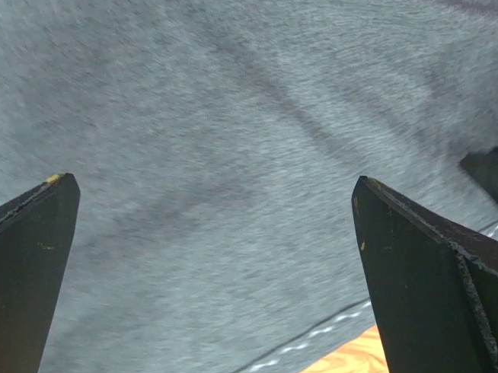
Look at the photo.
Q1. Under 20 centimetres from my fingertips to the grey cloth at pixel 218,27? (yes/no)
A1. Yes.

